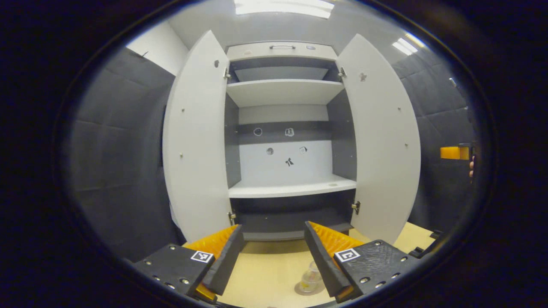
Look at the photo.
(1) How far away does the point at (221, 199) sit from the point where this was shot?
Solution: 386 mm
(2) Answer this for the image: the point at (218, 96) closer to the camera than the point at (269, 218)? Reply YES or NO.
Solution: YES
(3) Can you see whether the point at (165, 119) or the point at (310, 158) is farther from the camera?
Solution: the point at (310, 158)
